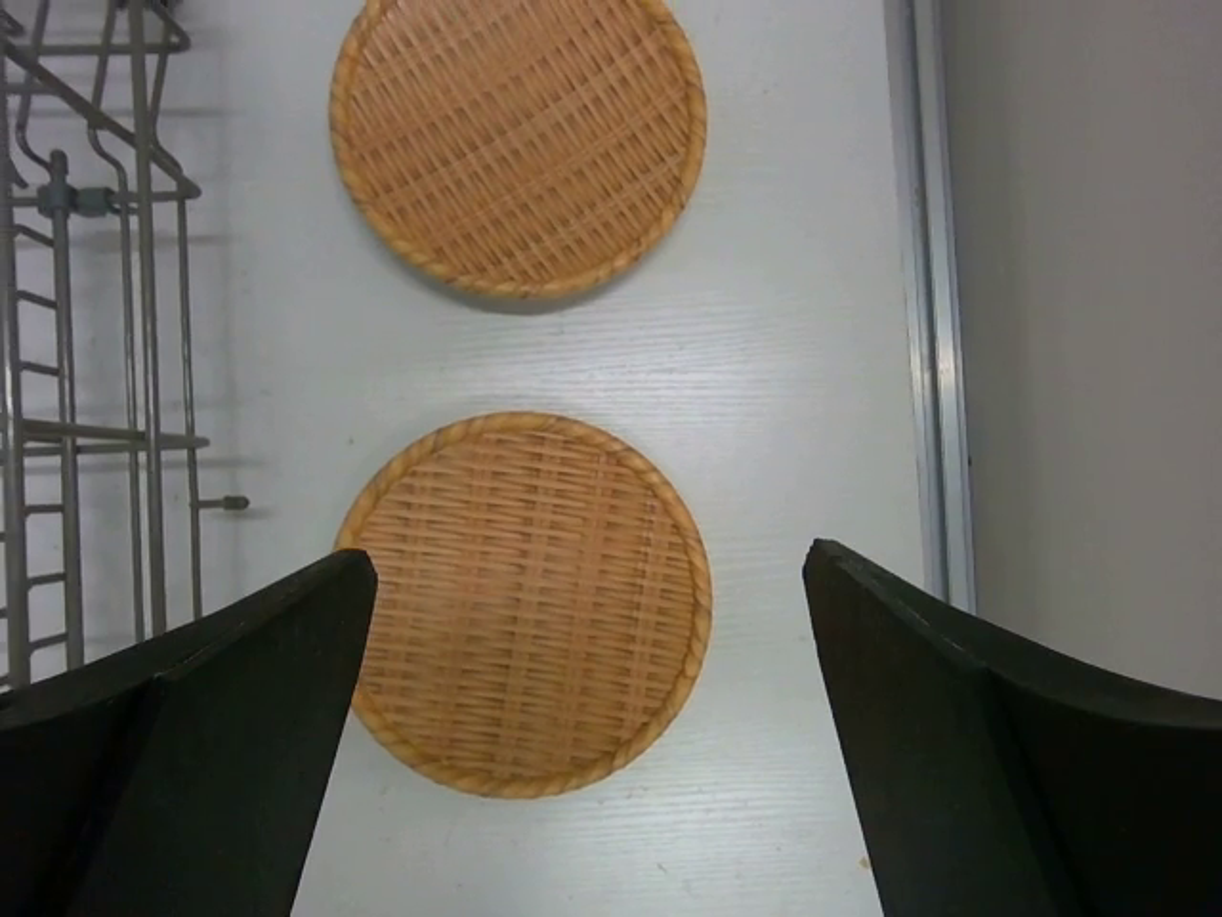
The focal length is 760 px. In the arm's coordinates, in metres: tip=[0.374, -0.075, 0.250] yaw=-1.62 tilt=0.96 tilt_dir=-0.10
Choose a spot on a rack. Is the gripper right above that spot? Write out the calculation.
Rack: pixel (44, 205)
Going straight down, the gripper lands at: (575, 543)
Offset right in the picture ≈ -0.226 m
Offset up in the picture ≈ 0.145 m
Picture right, in the arm's axes = (cos(yaw), sin(yaw)) = (cos(-1.62), sin(-1.62)) = (-0.049, -0.999)
Picture up, in the arm's axes = (-sin(yaw), cos(yaw)) = (0.999, -0.049)
Move = offset right × picture right + offset up × picture up = -0.226 × (-0.049, -0.999) + 0.145 × (0.999, -0.049) = (0.156, 0.219) m
Goal = tip + move = (0.374, -0.075) + (0.156, 0.219) = (0.530, 0.144) m
Length of the move = √(0.156² + 0.219²) = 0.269 m
Lined up (within 0.02 m)? 0.269 ≥ 0.02, so no
